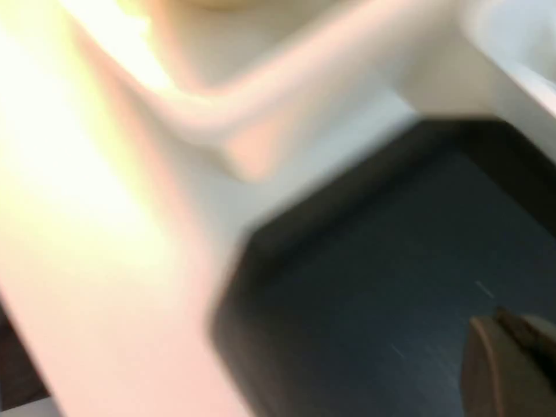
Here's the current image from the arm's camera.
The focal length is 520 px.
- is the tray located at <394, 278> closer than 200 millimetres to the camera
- no
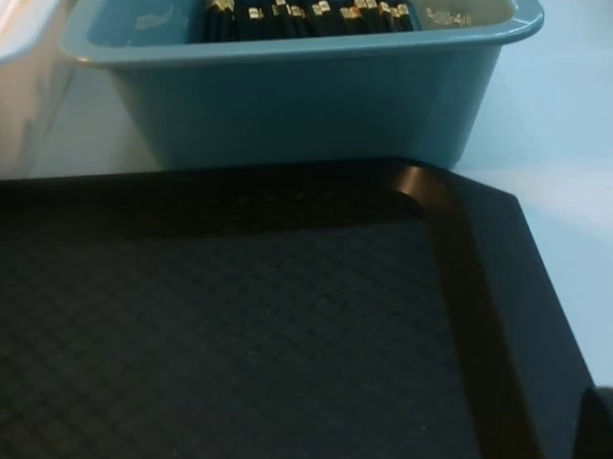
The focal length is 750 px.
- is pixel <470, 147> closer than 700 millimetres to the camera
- yes
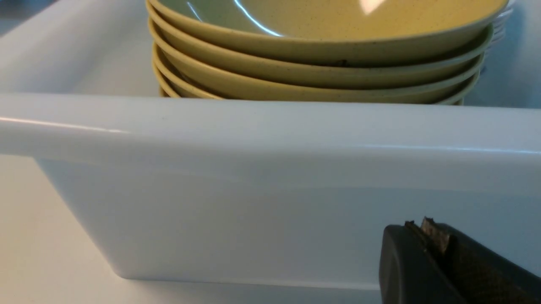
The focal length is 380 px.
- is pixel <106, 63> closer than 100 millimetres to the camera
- no
